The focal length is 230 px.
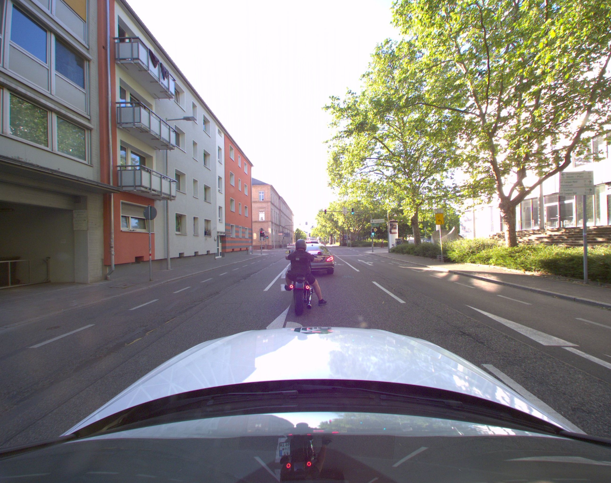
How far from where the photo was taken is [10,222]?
29.9 feet

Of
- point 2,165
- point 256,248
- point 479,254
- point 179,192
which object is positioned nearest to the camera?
point 2,165

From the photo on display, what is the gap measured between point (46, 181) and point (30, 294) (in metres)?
3.53

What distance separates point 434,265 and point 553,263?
5.04 meters

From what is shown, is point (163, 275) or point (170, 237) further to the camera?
point (170, 237)

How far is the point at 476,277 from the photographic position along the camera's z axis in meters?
9.48

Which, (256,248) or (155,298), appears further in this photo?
(256,248)

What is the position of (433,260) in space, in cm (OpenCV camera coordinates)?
(871, 139, 1607)

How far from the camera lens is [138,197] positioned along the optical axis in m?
11.2

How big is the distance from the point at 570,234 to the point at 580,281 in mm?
11030

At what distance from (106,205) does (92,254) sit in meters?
2.05

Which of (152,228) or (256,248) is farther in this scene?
(256,248)

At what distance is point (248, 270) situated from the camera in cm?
1336

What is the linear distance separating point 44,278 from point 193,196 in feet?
29.5

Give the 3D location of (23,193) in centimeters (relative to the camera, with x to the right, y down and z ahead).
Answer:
(-920, -148, 734)

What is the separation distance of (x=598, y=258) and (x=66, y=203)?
61.6ft

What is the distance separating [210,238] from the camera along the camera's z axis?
1897cm

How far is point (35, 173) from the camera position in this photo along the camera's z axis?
6515 millimetres

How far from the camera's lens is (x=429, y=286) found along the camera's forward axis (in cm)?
752

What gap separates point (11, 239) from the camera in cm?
911

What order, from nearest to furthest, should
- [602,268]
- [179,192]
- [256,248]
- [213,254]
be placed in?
[602,268] → [179,192] → [213,254] → [256,248]

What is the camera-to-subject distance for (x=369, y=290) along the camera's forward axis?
6989mm

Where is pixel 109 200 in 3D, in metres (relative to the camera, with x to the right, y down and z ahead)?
(-8.39, -1.63, 9.59)
